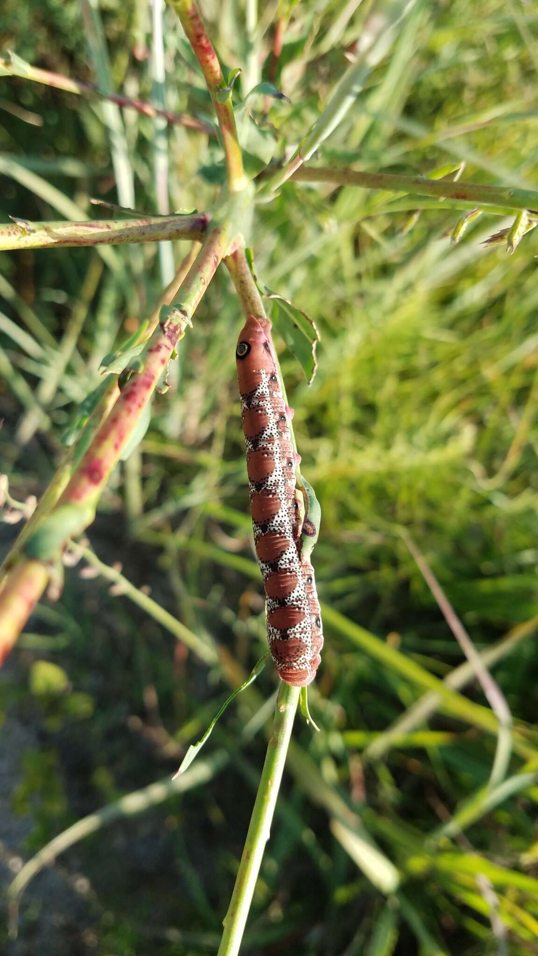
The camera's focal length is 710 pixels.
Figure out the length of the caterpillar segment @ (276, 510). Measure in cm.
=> 7.3 cm
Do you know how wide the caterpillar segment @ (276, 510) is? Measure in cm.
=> 1.0 cm
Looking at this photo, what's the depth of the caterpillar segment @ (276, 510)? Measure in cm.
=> 14.2 cm
